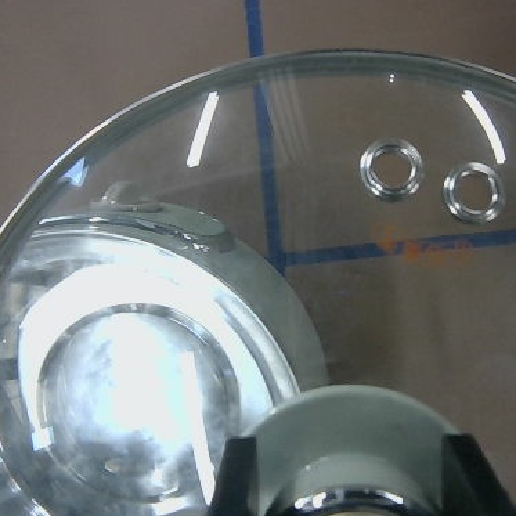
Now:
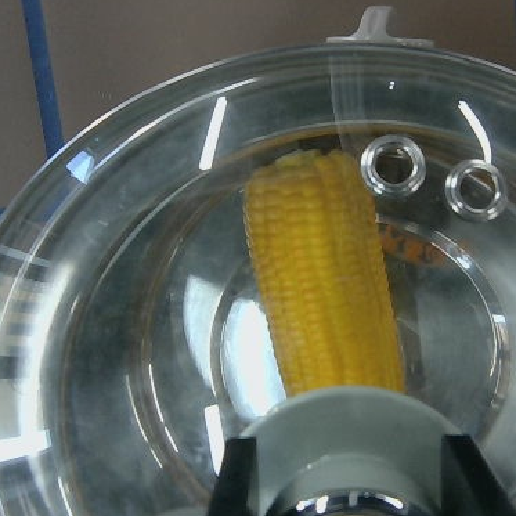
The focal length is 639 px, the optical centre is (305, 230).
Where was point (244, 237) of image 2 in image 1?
hidden
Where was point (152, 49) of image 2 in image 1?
[14, 185]
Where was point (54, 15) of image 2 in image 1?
out of view
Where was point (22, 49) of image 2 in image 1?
out of view
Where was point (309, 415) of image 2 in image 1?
moved
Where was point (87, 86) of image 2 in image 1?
out of view
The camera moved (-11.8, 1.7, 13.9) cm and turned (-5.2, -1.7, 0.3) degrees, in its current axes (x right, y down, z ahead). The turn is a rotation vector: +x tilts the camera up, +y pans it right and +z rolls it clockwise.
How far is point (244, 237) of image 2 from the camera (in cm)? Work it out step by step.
Same point in image 1: hidden, so can't triangulate
Estimated depth ≈ 26.3 cm
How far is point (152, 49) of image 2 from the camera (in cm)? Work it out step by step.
Same point in image 1: (14, 185)
Lens distortion: small
Corrected for the turn = (14, 185) rotated by (5.2, 1.7, -0.3) degrees = (33, 129)
Shift in x = 33 − 152 = -119 px
Pixels from centre = 33 − 305 = -272 px
Depth = (focal length × move right − pixels from centre × move ahead) ÷ shift = (639 × (-11.8) − (-272) × 13.9) ÷ (-119) = (-7540.2 − (-3780.8)) ÷ (-119) = -3759.4 ÷ (-119) = 31.6 cm
